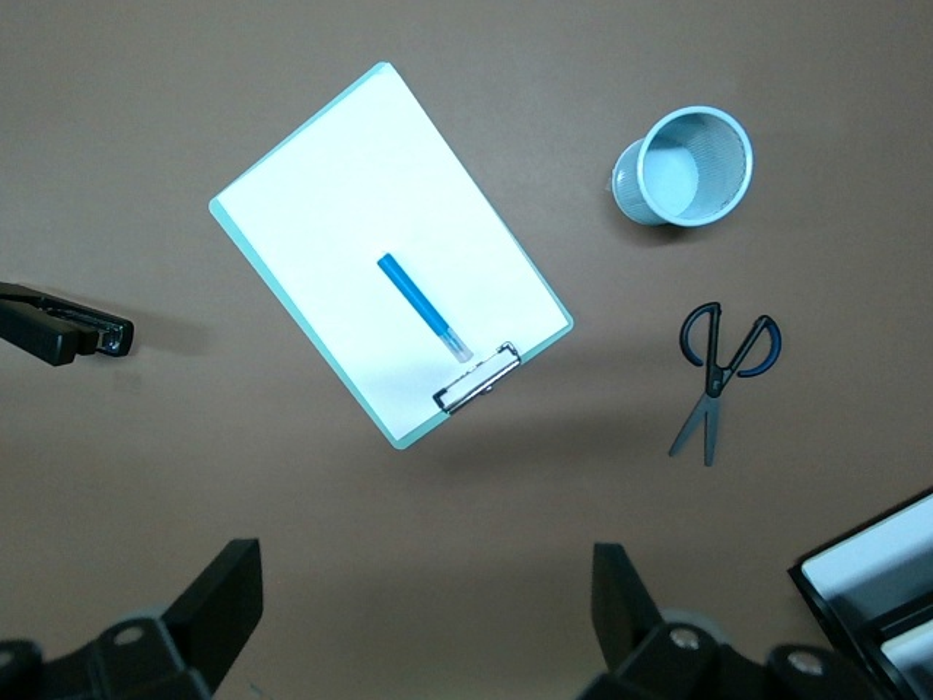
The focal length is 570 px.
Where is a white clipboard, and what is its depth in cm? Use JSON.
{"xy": [328, 190], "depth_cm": 53.9}
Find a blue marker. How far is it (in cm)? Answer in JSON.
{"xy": [423, 306], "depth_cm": 54.3}
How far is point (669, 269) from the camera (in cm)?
54.1
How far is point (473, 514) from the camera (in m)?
0.587
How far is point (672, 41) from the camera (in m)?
0.509
